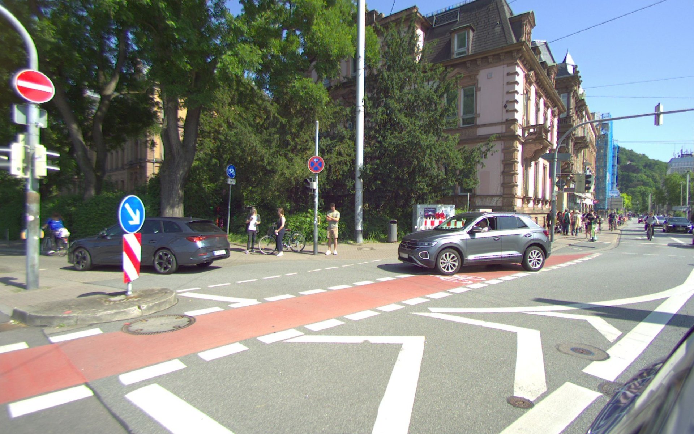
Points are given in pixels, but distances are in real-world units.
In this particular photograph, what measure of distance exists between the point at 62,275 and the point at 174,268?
3.09m

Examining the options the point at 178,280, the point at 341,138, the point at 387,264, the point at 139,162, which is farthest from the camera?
the point at 139,162

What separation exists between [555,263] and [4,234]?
30543 millimetres

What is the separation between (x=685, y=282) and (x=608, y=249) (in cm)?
931

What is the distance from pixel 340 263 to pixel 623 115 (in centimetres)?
1503

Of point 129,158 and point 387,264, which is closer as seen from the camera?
point 387,264

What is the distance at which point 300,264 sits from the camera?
1109cm

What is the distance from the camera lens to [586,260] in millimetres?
11642

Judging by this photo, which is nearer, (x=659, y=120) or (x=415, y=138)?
(x=415, y=138)

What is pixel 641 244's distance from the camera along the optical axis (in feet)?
60.4

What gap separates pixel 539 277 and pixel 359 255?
6129 millimetres

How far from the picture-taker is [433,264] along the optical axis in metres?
8.79

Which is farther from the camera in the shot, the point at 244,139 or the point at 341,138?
the point at 341,138

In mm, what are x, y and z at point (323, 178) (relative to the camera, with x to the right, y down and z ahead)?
(-883, -1565, 16777)

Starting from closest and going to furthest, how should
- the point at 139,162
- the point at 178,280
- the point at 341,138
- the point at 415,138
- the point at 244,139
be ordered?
the point at 178,280 → the point at 415,138 → the point at 244,139 → the point at 341,138 → the point at 139,162

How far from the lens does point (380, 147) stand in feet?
59.5

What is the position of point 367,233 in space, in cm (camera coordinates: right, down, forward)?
(118, 91, 1680)

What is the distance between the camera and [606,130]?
6940 cm

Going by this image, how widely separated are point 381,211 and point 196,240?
1103cm

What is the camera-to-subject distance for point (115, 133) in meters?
26.7

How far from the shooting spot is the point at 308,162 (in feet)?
41.8

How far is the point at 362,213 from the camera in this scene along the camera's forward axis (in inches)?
719

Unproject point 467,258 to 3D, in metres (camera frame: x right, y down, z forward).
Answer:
(3.12, 1.09, 8.92)
